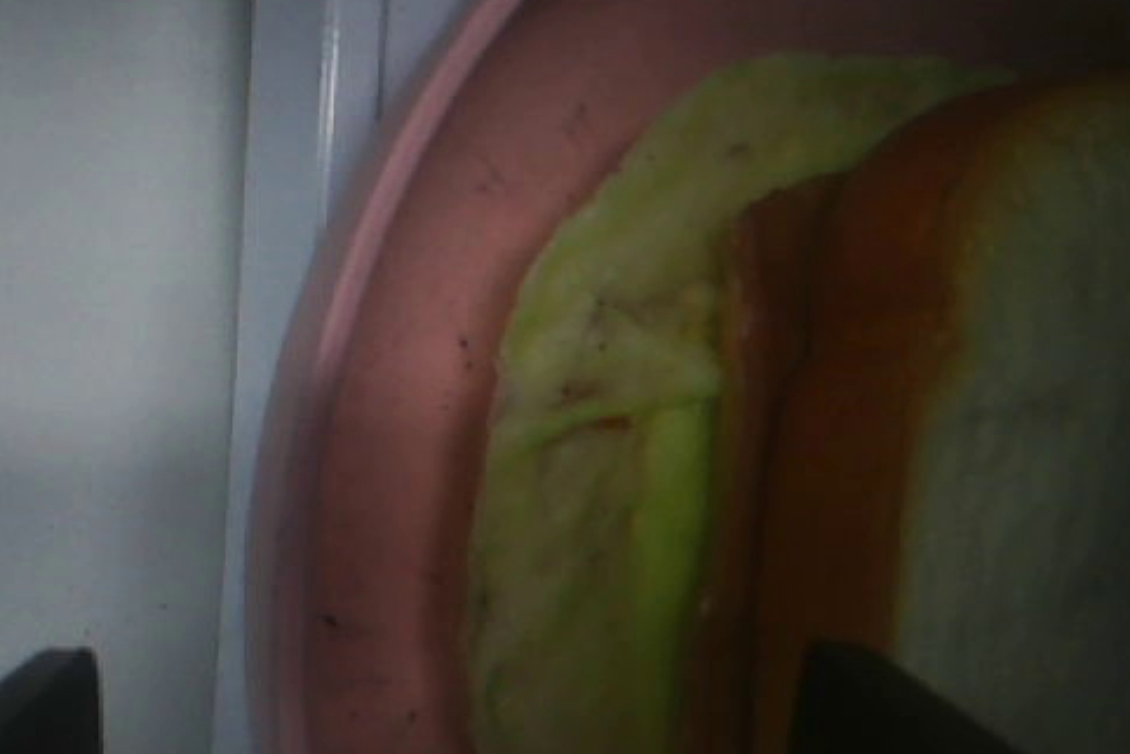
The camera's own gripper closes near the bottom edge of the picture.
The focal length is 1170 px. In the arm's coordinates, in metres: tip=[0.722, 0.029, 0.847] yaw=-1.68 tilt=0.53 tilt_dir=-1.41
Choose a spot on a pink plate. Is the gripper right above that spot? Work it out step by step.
Pink plate: pixel (619, 3)
Going straight down, the gripper lands at: (318, 624)
Gap right in the image ≈ 0.051 m
Gap up in the image ≈ 0.078 m
Image right, in the arm's axes = (cos(yaw), sin(yaw)) = (cos(-1.68), sin(-1.68)) = (-0.109, -0.994)
Image up, in the arm's axes = (-sin(yaw), cos(yaw)) = (0.994, -0.109)
Move = gap right × image right + gap up × image up = 0.051 × (-0.109, -0.994) + 0.078 × (0.994, -0.109) = (0.072, -0.059) m
Goal = tip + move = (0.722, 0.029) + (0.072, -0.059) = (0.794, -0.030) m
Length of the move = √(0.072² + (-0.059)²) = 0.093 m
Lined up (within 0.02 m)? 0.093 ≥ 0.02, so no
